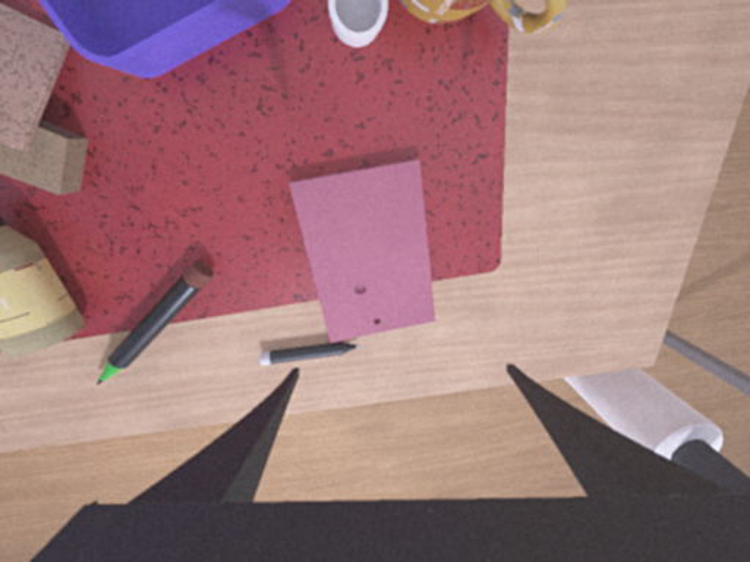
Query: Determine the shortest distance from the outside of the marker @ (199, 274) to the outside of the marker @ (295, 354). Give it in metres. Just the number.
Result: 0.073
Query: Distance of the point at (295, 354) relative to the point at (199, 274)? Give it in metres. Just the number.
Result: 0.104
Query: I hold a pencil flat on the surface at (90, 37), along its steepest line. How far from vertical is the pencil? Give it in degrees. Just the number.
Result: 0
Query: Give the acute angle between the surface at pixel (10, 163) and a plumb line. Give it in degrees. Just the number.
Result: 90
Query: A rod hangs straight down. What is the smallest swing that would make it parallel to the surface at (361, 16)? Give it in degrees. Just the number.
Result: 90
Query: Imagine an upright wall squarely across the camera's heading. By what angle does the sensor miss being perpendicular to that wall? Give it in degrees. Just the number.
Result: 24
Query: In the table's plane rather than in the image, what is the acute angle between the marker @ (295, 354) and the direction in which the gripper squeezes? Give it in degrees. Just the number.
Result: 3
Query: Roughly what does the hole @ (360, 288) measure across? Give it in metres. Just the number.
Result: 0.010
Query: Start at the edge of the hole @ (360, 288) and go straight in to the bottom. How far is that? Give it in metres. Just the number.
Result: 0.004
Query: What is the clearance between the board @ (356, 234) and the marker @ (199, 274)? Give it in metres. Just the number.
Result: 0.075
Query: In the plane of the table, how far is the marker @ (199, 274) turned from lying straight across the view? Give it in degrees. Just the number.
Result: 43
